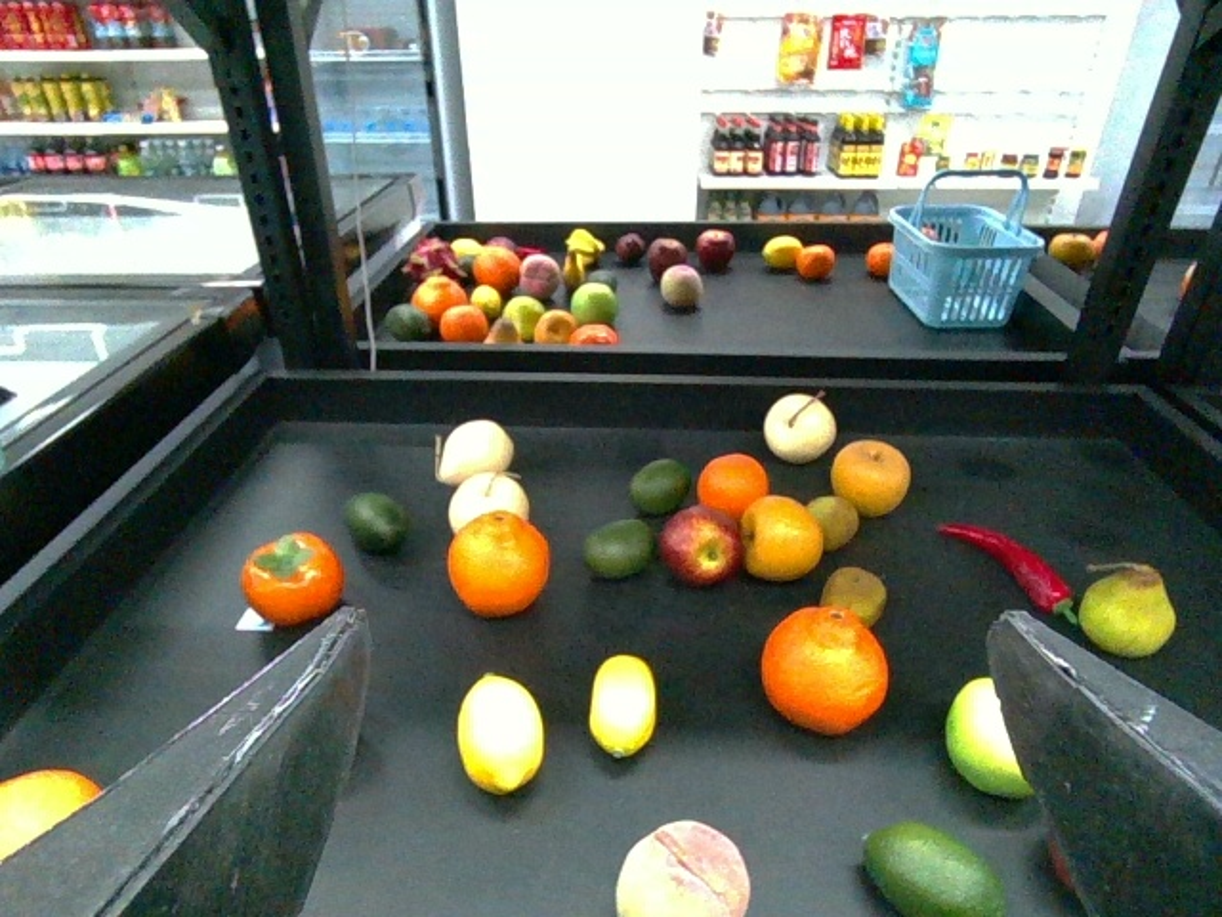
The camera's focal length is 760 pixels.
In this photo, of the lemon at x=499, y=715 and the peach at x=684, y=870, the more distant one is the lemon.
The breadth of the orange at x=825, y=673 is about 9.7 centimeters.
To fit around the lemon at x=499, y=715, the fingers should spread 6.4 centimeters.
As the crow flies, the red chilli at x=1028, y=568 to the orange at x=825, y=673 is 30.3 centimeters.
